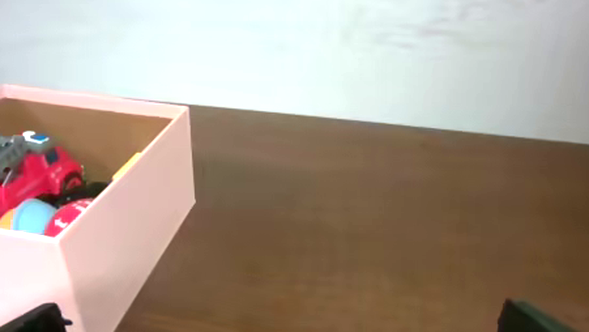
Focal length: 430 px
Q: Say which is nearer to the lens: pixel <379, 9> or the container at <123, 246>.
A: The container at <123, 246>.
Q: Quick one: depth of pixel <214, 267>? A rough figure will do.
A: About 349 mm.
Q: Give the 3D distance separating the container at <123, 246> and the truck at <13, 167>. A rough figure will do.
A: About 132 mm.
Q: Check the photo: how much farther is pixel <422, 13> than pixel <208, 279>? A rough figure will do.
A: About 212 mm.
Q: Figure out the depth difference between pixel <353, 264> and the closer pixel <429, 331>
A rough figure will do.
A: About 55 mm.
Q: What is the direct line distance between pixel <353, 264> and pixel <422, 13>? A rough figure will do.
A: About 351 mm.
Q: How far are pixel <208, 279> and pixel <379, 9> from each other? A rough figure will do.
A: About 405 mm.
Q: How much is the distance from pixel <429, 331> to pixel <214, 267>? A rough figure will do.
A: About 172 mm.
